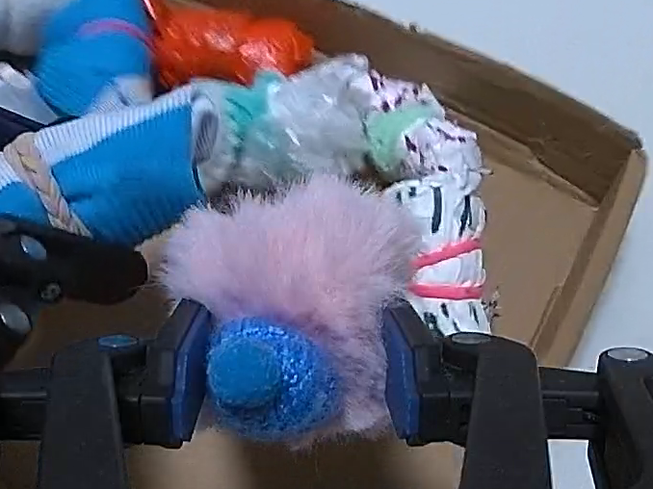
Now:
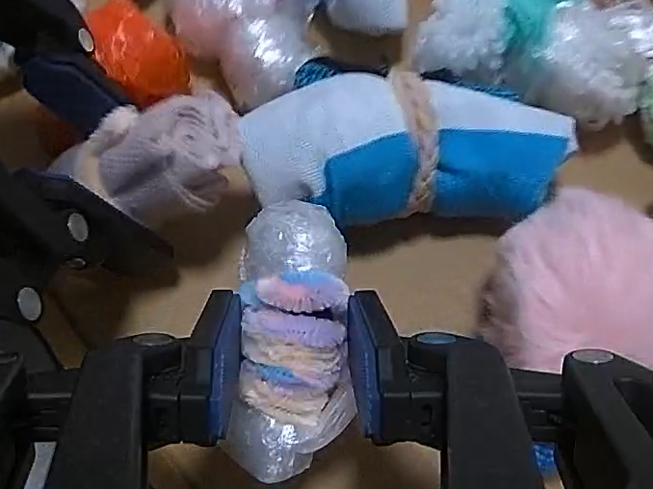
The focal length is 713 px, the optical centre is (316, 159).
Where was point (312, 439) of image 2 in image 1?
out of view
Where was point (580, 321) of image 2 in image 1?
out of view
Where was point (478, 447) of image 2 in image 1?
on the gripper
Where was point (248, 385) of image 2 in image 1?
out of view
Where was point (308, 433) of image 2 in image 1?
out of view
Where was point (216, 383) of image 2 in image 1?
on the gripper
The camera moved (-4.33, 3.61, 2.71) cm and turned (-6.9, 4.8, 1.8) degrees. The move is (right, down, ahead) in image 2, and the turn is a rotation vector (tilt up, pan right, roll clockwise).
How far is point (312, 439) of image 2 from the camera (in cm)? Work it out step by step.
Same point in image 1: out of view, so can't triangulate
Depth ~ 11.8 cm
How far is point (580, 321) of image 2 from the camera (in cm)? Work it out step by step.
Same point in image 1: out of view, so can't triangulate
Depth ~ 13.6 cm
